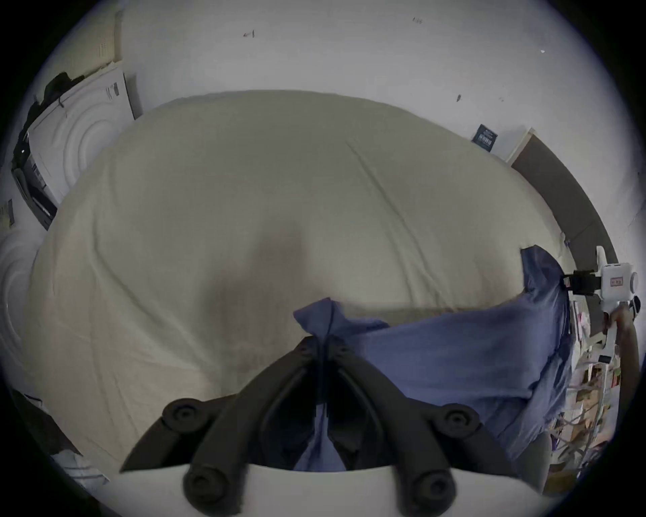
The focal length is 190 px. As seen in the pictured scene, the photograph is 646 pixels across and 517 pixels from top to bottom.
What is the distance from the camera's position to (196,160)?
243 millimetres

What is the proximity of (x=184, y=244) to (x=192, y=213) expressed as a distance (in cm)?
4.5

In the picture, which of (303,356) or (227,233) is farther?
(227,233)

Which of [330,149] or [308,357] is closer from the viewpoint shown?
[308,357]

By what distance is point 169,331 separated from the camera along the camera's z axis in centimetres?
13.1

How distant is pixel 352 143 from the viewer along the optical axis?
1.066 ft

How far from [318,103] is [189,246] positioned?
0.566 metres

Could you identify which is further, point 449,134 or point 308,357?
point 449,134

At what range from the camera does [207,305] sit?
150 millimetres

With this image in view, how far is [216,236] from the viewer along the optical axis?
0.600 feet

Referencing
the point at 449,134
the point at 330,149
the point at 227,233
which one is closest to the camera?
the point at 227,233

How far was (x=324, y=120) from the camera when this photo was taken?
1.237ft

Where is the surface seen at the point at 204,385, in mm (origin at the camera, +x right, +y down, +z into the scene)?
(-100, 106, 117)

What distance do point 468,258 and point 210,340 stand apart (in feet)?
1.091

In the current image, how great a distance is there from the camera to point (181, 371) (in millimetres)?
117

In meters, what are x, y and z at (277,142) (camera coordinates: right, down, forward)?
(-0.082, -0.207, 0.291)

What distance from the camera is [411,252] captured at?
213mm

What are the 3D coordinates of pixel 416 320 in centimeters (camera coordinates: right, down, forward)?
(9.5, 6.2, 17.4)

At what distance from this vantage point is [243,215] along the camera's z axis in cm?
20.1

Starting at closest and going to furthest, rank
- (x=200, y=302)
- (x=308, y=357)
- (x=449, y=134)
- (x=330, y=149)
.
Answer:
(x=308, y=357), (x=200, y=302), (x=330, y=149), (x=449, y=134)

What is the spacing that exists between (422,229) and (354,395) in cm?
23.2

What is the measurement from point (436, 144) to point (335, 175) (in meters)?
0.447

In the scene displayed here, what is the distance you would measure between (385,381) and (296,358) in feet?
0.140
